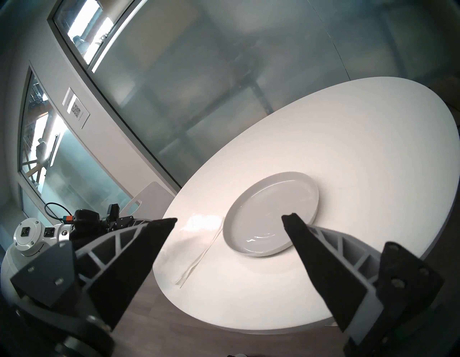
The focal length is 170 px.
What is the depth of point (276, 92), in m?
0.921
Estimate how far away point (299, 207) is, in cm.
27.6
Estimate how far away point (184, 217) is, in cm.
52.2
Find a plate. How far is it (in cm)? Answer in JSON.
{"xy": [271, 212], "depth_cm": 31.1}
